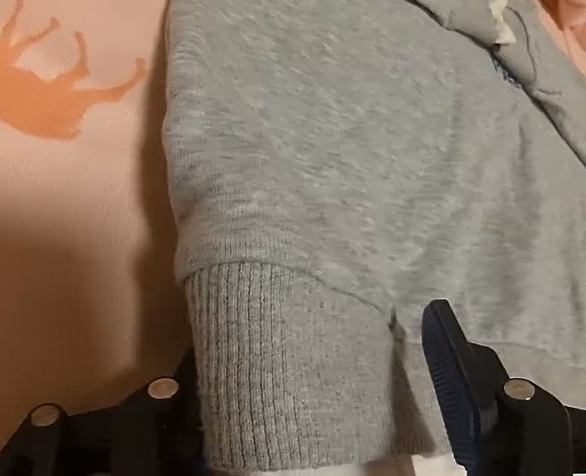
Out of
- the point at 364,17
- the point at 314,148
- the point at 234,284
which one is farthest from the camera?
the point at 364,17

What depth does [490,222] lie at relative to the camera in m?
0.19

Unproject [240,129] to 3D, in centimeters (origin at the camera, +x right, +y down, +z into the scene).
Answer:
(-1.5, -3.0, 11.6)

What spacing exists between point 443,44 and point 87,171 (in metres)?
0.21

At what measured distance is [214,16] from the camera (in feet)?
0.45

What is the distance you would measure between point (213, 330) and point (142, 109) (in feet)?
0.24

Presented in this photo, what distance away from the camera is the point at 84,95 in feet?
0.36

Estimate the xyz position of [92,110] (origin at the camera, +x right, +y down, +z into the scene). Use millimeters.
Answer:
(-60, -36, 110)

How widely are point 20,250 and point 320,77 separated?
12.5 cm

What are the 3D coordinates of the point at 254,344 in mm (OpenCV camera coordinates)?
(-8, 21, 82)

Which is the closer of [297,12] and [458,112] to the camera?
[297,12]

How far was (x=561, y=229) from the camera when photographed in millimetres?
231

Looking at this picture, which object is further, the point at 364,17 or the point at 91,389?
the point at 364,17

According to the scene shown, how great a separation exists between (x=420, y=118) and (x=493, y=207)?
0.06 meters

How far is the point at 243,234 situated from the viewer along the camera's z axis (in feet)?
0.29

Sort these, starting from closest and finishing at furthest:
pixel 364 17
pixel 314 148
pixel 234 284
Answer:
pixel 234 284 < pixel 314 148 < pixel 364 17

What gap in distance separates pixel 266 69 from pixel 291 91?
1.2 centimetres

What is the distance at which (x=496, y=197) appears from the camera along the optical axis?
0.658ft

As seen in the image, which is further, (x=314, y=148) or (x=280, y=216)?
(x=314, y=148)

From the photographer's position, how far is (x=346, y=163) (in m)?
0.15

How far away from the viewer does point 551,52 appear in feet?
1.06

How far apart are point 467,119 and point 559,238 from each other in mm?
98

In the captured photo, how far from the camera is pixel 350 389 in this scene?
0.301 ft
